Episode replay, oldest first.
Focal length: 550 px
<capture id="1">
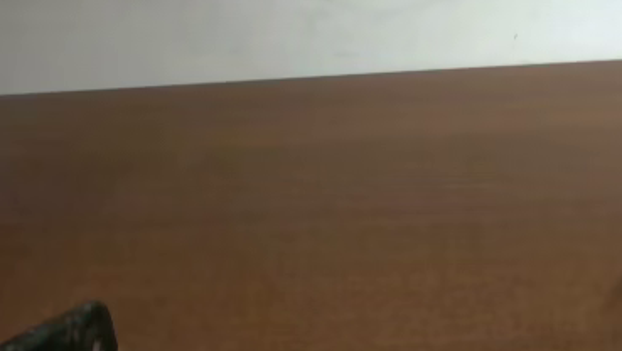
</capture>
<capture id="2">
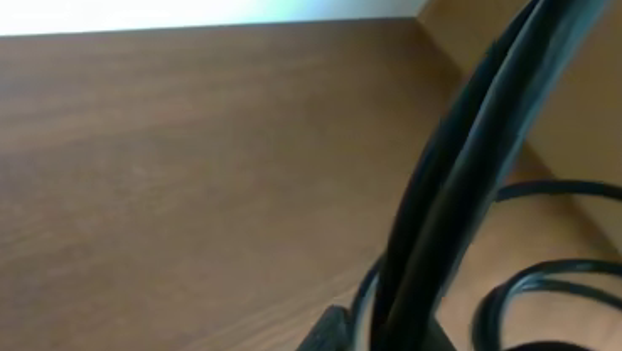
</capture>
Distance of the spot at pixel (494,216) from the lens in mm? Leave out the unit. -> 812
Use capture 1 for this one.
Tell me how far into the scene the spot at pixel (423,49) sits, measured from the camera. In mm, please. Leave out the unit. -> 594
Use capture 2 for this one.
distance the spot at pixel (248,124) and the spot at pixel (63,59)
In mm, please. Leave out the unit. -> 212
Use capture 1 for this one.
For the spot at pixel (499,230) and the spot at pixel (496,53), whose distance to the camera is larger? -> spot at pixel (496,53)
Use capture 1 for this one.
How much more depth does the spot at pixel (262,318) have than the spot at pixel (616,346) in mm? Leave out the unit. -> 61
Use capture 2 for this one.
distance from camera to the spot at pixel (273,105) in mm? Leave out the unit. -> 740
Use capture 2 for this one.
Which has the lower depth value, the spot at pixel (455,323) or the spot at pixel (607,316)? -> spot at pixel (455,323)
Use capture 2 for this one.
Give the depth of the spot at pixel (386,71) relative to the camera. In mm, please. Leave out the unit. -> 926
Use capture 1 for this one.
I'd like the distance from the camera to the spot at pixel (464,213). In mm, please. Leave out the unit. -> 384
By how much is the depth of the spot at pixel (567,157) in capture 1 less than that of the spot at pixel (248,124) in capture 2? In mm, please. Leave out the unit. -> 273
